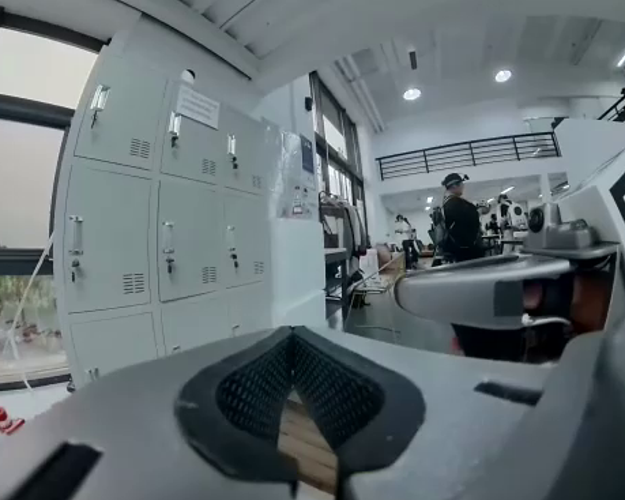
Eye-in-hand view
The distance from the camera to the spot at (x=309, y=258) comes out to 4 ft.
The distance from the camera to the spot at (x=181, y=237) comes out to 2 ft.
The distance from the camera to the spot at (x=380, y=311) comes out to 8 ft.
